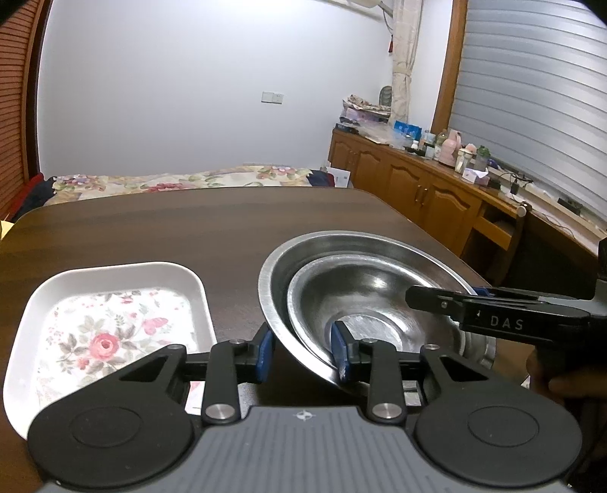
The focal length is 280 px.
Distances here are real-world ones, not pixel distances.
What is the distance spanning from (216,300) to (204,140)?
2.08 m

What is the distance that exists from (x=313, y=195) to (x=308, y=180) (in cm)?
101.2

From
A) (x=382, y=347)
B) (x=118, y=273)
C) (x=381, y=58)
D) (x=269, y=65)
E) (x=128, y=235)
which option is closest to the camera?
(x=382, y=347)

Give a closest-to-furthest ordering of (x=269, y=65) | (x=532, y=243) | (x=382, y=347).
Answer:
(x=382, y=347) → (x=532, y=243) → (x=269, y=65)

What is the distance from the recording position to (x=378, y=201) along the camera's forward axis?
0.54 meters

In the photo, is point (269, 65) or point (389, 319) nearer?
point (389, 319)

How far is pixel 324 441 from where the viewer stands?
51 mm

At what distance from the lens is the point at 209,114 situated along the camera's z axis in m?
1.83

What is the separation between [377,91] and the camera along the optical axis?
2175mm

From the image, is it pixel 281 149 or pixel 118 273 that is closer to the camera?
pixel 118 273

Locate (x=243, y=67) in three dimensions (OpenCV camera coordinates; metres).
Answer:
(-0.473, -1.466, 1.703)

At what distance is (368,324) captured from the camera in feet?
0.69

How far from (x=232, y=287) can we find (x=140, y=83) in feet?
6.90

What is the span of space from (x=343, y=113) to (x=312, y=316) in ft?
7.92

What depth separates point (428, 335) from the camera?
197 mm

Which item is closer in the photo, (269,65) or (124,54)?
(124,54)

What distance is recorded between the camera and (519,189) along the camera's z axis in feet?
3.95

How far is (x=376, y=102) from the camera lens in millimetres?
2235

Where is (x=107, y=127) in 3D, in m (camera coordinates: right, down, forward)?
(-1.479, -1.002, 1.510)

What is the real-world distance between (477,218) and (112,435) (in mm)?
1428

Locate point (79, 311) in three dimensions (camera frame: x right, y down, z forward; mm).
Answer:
(-177, 38, 163)

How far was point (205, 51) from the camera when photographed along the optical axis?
1513mm

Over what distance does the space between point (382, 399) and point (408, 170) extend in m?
1.70
